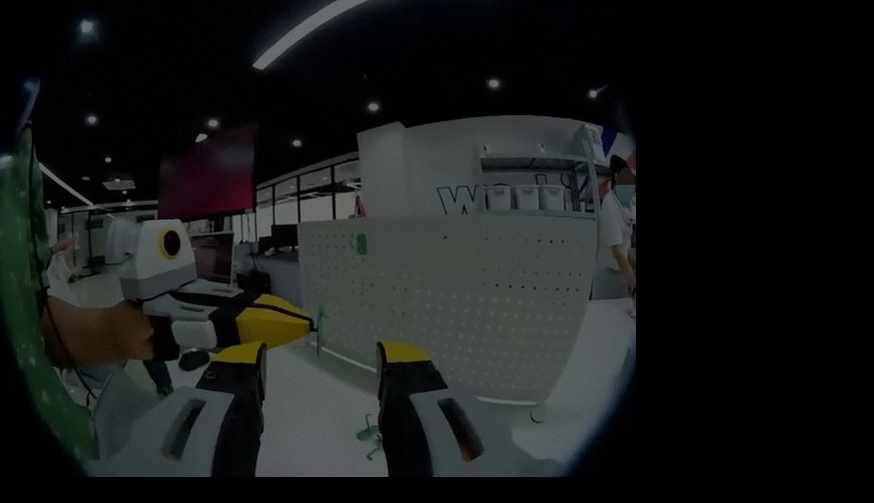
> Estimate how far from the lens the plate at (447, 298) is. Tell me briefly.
The depth is 32.2 centimetres.
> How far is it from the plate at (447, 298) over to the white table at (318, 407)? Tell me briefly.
33.0 centimetres or so.
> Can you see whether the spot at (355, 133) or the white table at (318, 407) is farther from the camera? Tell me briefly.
the spot at (355, 133)
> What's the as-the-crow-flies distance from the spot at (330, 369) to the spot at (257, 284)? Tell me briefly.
It's about 230.7 centimetres.
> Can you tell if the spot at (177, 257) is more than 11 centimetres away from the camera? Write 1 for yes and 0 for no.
1
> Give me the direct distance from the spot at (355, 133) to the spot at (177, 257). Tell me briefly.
About 391.2 centimetres apart.
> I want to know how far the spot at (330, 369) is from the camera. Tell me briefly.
It's about 47.2 centimetres away.
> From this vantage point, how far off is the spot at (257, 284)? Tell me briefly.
Approximately 261.1 centimetres.
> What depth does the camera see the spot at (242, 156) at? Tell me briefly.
Looks like 67.2 centimetres.
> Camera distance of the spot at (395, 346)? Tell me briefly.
About 9.9 centimetres from the camera.
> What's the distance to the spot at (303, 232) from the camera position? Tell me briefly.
Close to 57.8 centimetres.
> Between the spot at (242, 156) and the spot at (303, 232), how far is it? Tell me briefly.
Somewhere around 38.0 centimetres.
